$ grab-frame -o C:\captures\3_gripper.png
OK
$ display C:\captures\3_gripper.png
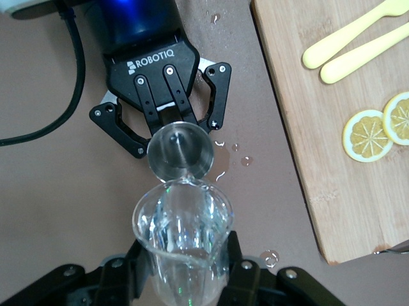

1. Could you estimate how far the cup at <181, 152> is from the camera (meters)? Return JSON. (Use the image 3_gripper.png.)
{"value_m": 0.170}
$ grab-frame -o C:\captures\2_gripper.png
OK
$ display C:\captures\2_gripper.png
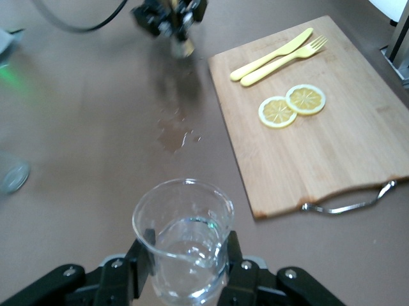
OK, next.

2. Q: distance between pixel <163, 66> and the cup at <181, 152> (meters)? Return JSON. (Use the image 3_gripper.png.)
{"value_m": 0.061}
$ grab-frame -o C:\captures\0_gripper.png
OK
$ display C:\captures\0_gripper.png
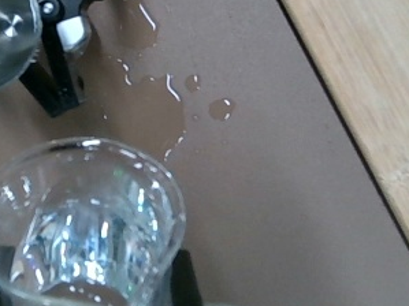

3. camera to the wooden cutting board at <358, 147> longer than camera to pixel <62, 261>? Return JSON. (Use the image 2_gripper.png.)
{"value": false}
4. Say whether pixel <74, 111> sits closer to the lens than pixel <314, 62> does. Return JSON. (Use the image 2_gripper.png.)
{"value": false}
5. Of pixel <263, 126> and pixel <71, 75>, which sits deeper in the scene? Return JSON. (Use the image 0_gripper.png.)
{"value": "pixel <263, 126>"}
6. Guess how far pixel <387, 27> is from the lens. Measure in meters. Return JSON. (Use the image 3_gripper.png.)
{"value_m": 0.253}
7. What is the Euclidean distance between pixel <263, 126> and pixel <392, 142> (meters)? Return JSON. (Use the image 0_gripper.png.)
{"value_m": 0.064}
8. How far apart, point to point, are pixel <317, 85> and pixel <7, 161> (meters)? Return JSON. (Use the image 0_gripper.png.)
{"value_m": 0.186}
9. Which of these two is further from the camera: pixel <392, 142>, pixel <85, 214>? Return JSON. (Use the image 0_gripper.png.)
{"value": "pixel <392, 142>"}
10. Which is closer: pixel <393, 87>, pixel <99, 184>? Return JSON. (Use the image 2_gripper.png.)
{"value": "pixel <393, 87>"}
